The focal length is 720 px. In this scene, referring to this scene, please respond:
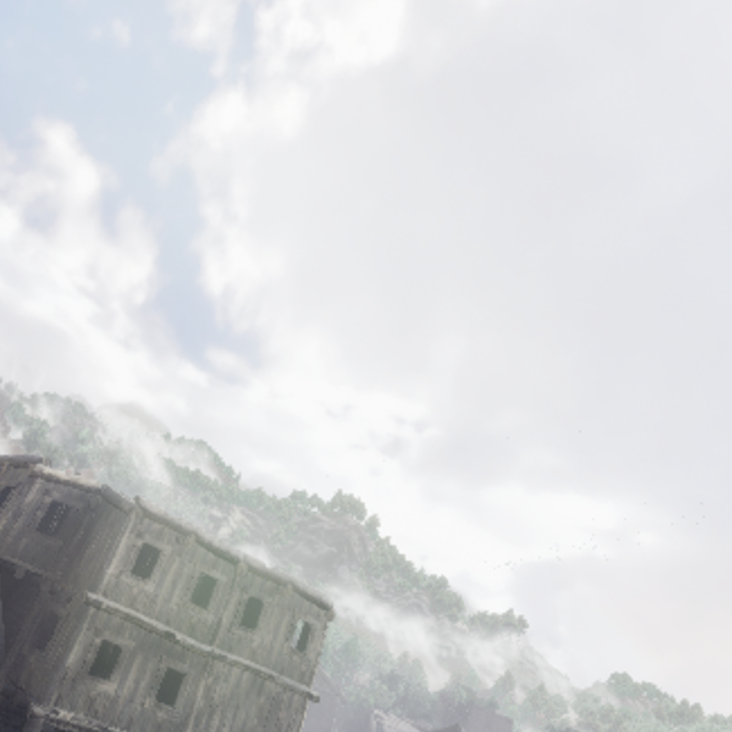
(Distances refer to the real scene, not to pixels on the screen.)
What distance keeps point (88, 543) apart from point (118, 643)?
116 inches

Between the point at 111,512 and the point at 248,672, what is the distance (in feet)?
22.4

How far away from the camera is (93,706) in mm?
19904

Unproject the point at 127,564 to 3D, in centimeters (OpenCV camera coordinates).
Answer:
(-705, 565, 2093)

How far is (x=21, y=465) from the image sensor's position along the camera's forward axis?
22.1m

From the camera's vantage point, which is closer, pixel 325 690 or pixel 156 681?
pixel 156 681

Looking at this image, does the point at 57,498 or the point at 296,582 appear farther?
the point at 296,582

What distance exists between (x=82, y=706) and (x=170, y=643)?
2.97 m

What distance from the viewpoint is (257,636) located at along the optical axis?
24.2 m

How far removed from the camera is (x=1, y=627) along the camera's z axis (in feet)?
66.5

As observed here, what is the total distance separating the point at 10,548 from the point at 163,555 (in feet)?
14.5

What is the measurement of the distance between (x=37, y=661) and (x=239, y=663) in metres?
6.33

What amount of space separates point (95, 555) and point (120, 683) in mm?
3485

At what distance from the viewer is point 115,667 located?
67.0 feet

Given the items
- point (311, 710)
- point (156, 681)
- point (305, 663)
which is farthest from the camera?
point (311, 710)

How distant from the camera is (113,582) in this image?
20.6 metres

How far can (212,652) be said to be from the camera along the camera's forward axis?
22812 millimetres

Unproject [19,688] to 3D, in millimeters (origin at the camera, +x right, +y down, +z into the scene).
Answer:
(-9621, 8720, 19819)

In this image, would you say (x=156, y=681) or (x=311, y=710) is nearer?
(x=156, y=681)

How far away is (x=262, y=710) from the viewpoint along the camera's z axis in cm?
2420

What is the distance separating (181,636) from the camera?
22.0 m

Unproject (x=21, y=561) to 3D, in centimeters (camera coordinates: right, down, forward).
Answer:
(-1013, 563, 2063)

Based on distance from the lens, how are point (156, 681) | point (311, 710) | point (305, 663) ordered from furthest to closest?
point (311, 710) → point (305, 663) → point (156, 681)
